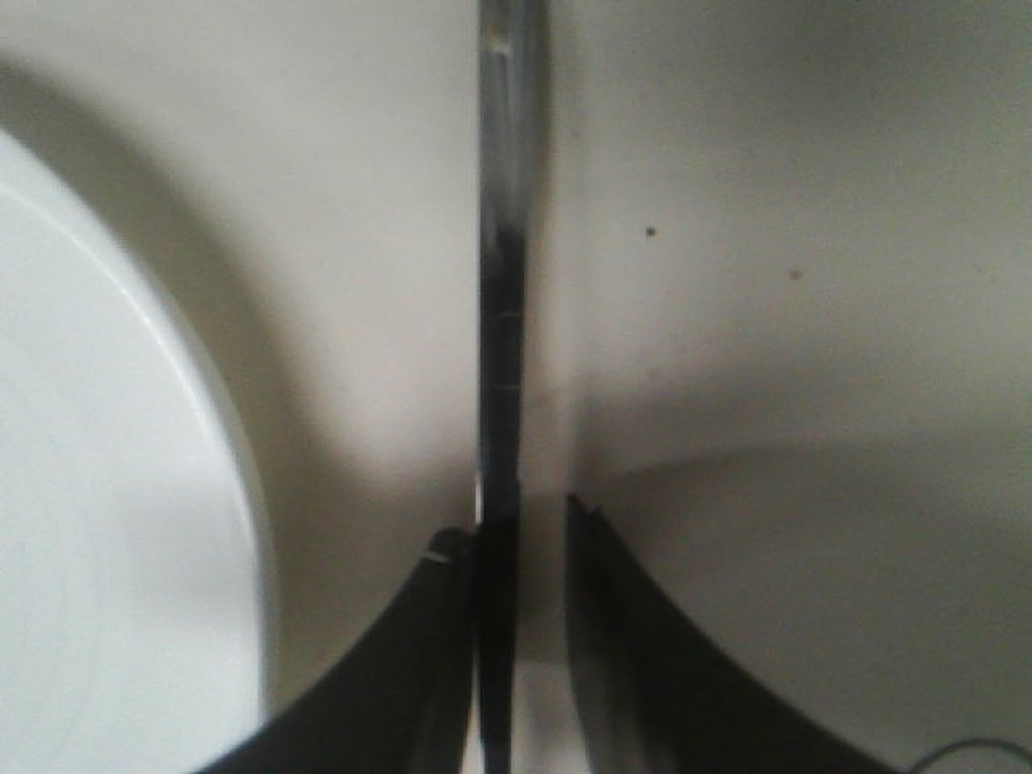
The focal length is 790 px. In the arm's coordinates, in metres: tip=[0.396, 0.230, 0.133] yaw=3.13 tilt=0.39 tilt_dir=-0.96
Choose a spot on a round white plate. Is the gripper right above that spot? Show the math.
Round white plate: at (134, 579)
Where the gripper would land: (545, 565)
Error right in the picture ≈ -0.067 m
Error up in the picture ≈ -0.002 m
Picture right, in the arm's axes = (cos(yaw), sin(yaw)) = (cos(3.13), sin(3.13)) = (-1.000, 0.012)
Picture up, in the arm's axes = (-sin(yaw), cos(yaw)) = (-0.012, -1.000)
Move = error right * picture right + error up * picture up = -0.067 * (-1.000, 0.012) + (-0.002) * (-0.012, -1.000) = (0.067, 0.001) m
New position = tip + move = (0.396, 0.230) + (0.067, 0.001) = (0.463, 0.231) m
Length of the move = sqrt(0.067^2 + 0.001^2) = 0.067 m
Lined up (within 0.02 m)? 0.067 >= 0.02, so no
